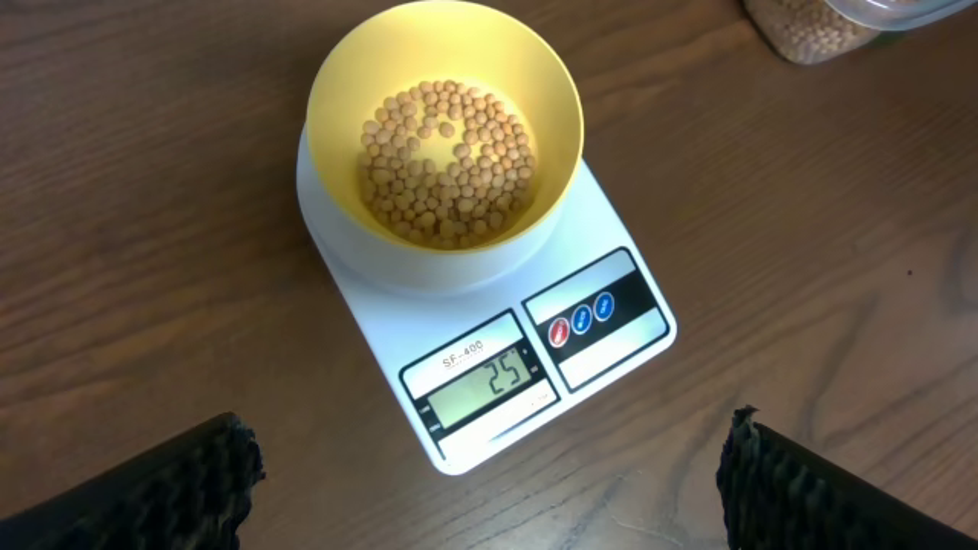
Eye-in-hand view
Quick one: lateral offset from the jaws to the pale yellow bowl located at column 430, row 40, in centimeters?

3.0 cm to the left to line up with the pale yellow bowl located at column 430, row 40.

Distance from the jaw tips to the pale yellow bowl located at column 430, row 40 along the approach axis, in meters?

Around 0.191 m to go.

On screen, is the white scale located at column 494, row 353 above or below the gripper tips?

In the photo, the white scale located at column 494, row 353 is above the gripper tips.

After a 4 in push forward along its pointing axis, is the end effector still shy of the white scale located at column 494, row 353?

yes

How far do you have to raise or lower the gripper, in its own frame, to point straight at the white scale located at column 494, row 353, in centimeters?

The up/down move of the end effector in its own frame that lines it up with the white scale located at column 494, row 353 is 7.7 cm down.

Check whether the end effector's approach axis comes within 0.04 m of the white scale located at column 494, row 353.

no

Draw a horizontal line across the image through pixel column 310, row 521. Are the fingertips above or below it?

The fingertips appear above pixel column 310, row 521 in the image.

